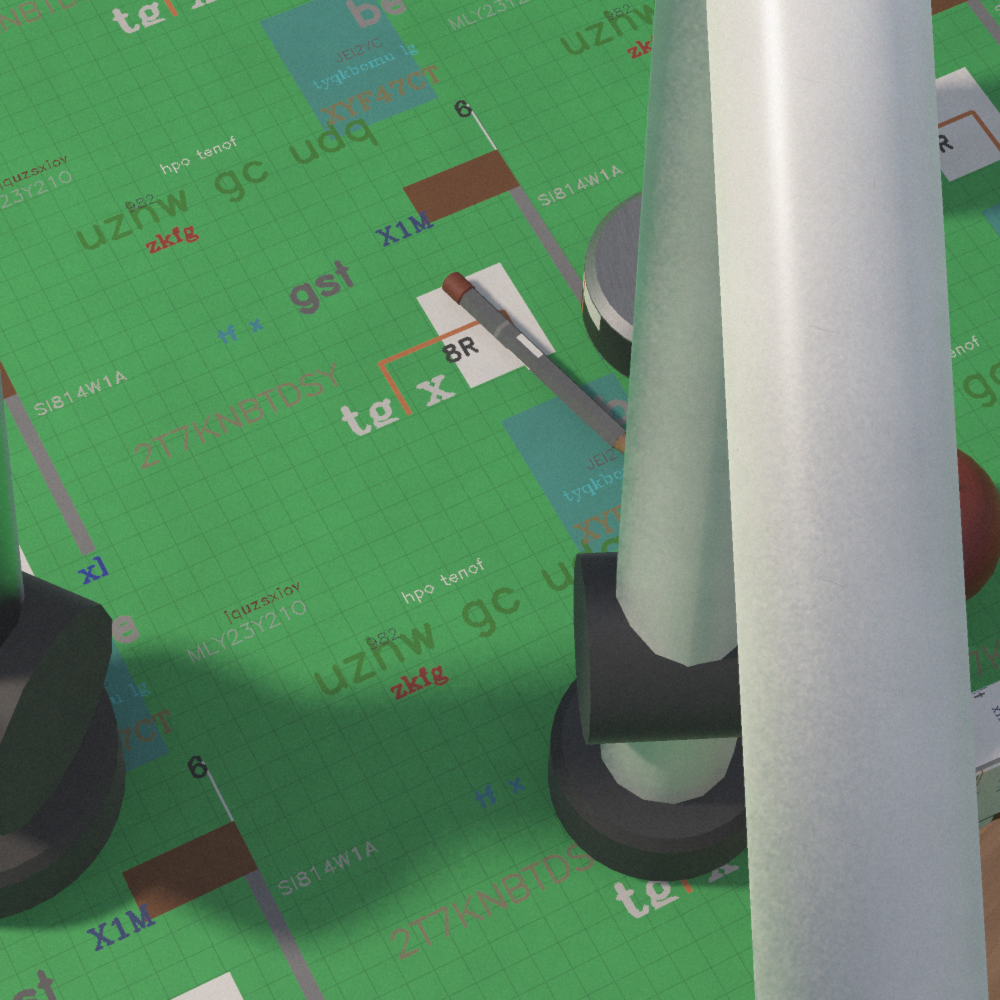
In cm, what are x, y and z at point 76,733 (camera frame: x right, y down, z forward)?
(-14.6, 8.1, 93.1)

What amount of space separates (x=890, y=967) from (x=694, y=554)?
0.979 feet

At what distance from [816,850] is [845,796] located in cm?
1.3

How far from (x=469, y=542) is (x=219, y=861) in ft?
0.528

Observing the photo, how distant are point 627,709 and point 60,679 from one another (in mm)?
188

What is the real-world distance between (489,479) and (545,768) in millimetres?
126

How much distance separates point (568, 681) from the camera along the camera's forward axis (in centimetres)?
102.2

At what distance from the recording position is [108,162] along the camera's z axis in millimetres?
1136

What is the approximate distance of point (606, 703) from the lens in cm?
87.6

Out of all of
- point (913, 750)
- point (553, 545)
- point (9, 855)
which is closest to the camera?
point (913, 750)

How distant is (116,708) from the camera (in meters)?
1.012

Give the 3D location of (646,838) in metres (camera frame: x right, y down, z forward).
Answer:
(0.052, 0.120, 0.954)

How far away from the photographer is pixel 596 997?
3.153 feet

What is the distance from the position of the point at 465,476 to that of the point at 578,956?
20.3cm

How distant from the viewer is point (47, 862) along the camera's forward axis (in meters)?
0.948

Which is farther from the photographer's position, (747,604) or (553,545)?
(553,545)

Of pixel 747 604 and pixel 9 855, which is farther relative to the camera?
pixel 9 855

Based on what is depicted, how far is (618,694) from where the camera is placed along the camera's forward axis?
87.5 centimetres

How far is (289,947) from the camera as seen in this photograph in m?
0.968

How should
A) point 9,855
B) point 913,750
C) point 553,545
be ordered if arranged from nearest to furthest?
point 913,750
point 9,855
point 553,545

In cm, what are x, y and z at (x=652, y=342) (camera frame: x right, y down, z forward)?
(4.4, -4.5, 77.0)

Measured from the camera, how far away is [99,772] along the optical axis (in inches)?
37.86
